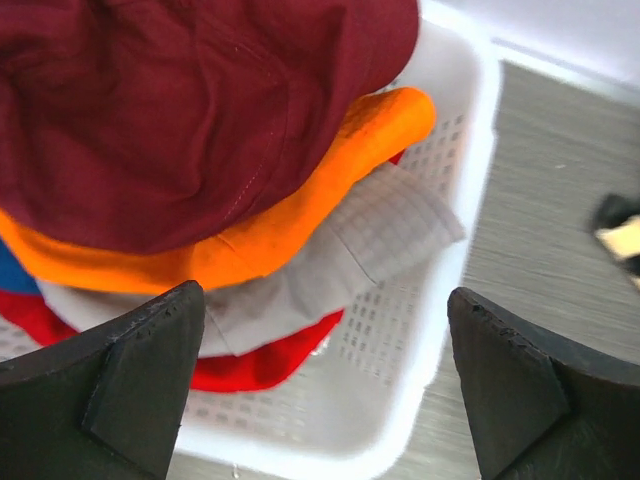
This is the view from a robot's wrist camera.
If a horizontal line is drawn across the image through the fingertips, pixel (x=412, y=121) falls above it.
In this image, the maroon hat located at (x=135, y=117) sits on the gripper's left.
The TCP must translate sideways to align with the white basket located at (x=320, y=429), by 3mm left.
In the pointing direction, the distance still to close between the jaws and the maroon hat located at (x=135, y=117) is 96mm.
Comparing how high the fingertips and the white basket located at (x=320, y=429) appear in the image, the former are higher.
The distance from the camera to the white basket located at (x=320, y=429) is 237mm.
